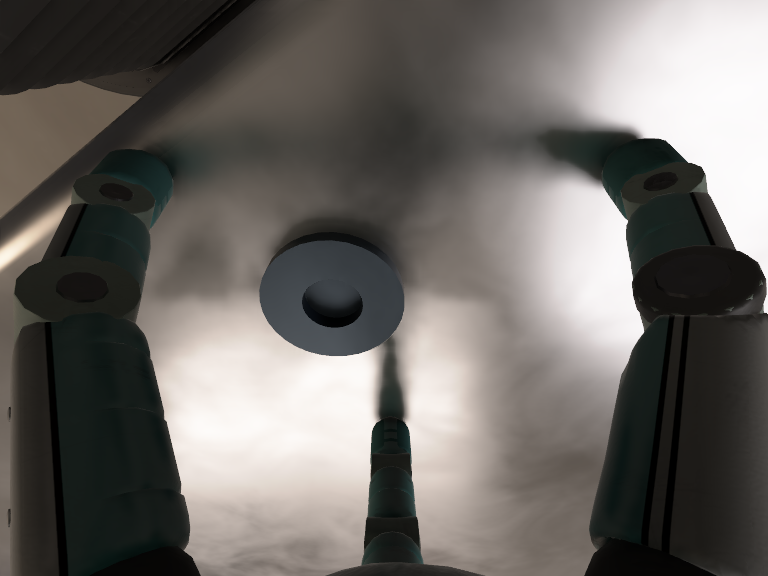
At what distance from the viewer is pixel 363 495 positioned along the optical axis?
226mm

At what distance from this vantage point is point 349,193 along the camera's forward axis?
0.120 meters

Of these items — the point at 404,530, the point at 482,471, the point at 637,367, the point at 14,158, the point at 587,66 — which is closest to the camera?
the point at 637,367

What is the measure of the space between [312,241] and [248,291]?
0.120 ft

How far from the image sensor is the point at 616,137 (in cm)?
11.0

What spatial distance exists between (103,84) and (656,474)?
854 mm

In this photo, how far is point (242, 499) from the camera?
22.9 cm

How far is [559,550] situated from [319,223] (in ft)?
0.963

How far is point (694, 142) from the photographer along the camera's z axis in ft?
0.364

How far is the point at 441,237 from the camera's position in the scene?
0.421 feet

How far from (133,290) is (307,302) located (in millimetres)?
75

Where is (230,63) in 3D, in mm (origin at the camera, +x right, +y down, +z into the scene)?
(-41, -59, 101)

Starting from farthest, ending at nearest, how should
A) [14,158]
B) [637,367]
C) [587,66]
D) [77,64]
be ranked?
[14,158] → [77,64] → [587,66] → [637,367]

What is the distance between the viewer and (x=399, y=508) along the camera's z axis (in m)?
0.133

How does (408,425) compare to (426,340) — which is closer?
(426,340)

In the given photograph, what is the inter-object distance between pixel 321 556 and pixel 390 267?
25.4cm

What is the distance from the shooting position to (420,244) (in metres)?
0.130

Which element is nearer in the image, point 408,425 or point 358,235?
point 358,235

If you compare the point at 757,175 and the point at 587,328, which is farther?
the point at 587,328

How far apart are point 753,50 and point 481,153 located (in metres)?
0.071

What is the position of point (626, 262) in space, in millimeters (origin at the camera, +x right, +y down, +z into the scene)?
(86, -9, 134)

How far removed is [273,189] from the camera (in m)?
0.119

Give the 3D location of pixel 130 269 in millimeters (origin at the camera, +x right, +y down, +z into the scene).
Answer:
(-52, -4, 77)
